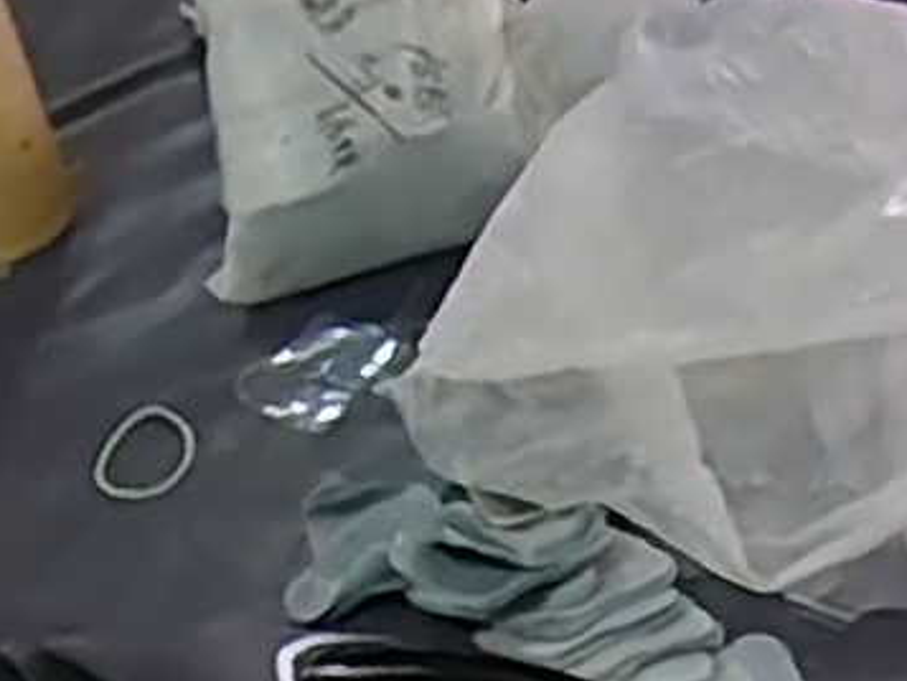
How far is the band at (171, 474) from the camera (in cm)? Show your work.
Edges: (94, 454), (197, 454)
Real span ≈ 5.0 cm
Span in the image = 197 - 94 = 103 px
Focal length ≈ 1690 px
Depth = focal length * real span / span in the image = 1690 * 5.0 / 103 = 82.0 cm
